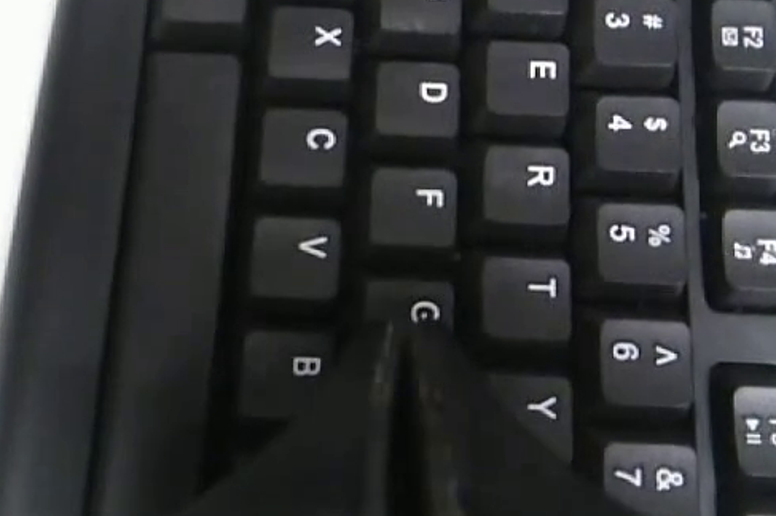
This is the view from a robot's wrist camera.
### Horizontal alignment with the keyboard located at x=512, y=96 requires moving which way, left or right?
right

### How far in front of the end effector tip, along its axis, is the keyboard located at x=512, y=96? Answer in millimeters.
32 millimeters

